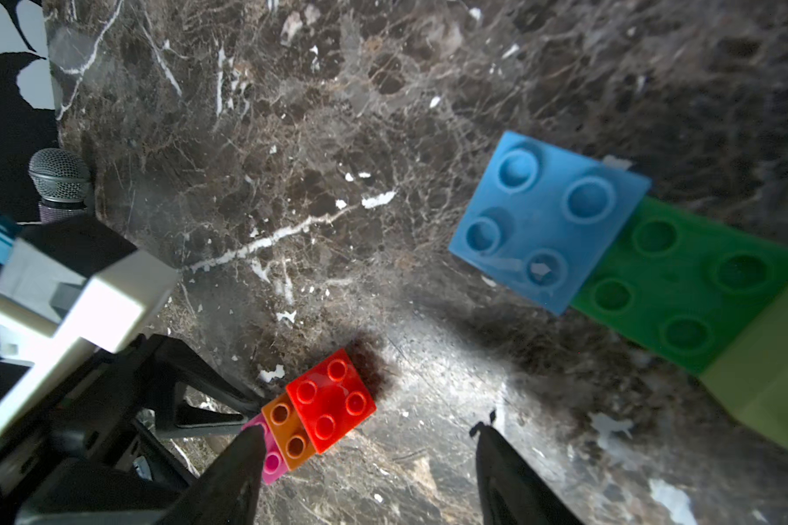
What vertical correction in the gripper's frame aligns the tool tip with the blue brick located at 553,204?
up: 0.070m

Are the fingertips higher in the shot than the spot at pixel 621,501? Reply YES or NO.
YES

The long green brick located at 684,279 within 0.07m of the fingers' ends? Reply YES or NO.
NO

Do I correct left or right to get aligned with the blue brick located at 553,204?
right

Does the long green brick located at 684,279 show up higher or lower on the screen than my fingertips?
higher

